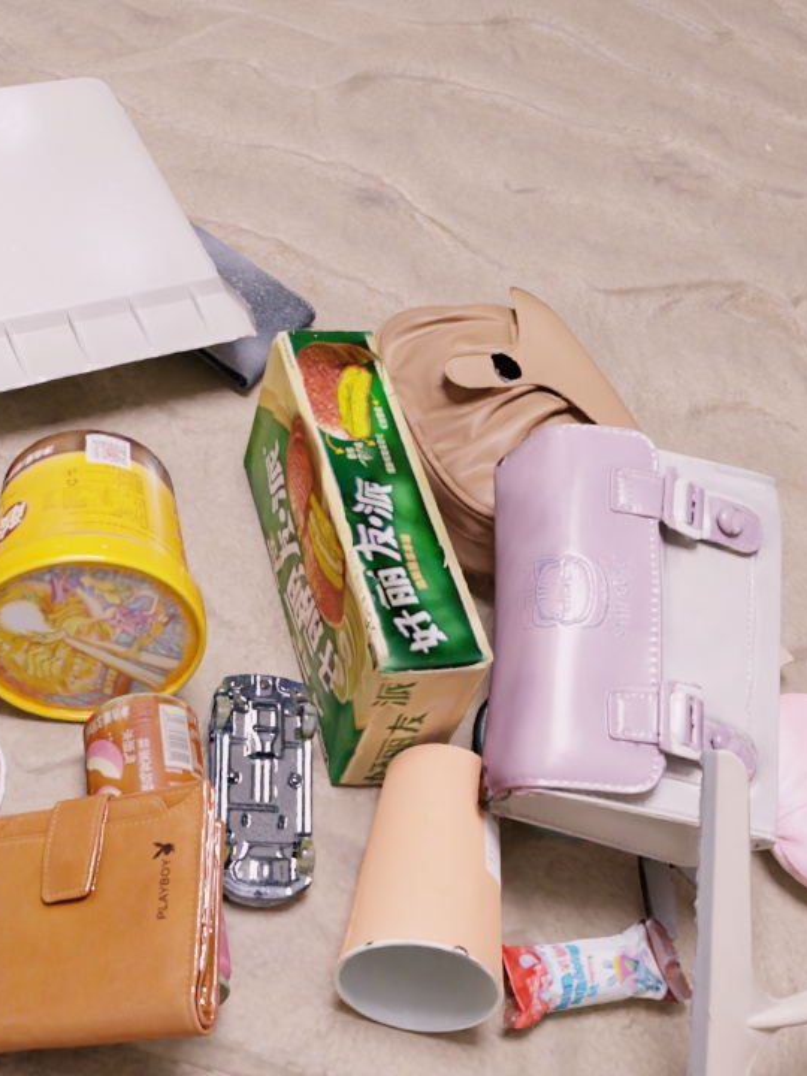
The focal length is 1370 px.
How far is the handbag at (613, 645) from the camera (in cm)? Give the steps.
Opposite edges: (630, 430), (632, 855)
Physical span ≈ 21.6 cm
Span in the image = √((632 - 630)² + (855 - 430)²) = 425 px
Distance = focal length · physical span / span in the image = 1370 · 21.6 / 425 = 69.6 cm
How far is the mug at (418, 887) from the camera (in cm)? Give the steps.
Opposite edges: (418, 746), (418, 1032)
Physical span ≈ 13.9 cm
Span in the image = 1032 - 746 = 286 px
Distance = focal length · physical span / span in the image = 1370 · 13.9 / 286 = 66.6 cm
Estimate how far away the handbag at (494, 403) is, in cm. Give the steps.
Opposite edges: (392, 318), (491, 576)
Physical span ≈ 17.2 cm
Span in the image = √((491 - 392)² + (576 - 318)²) = 276 px
Distance = focal length · physical span / span in the image = 1370 · 17.2 / 276 = 85.4 cm
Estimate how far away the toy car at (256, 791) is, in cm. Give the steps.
Opposite edges: (262, 675), (262, 908)
Physical span ≈ 11.8 cm
Span in the image = 908 - 675 = 233 px
Distance = focal length · physical span / span in the image = 1370 · 11.8 / 233 = 69.4 cm
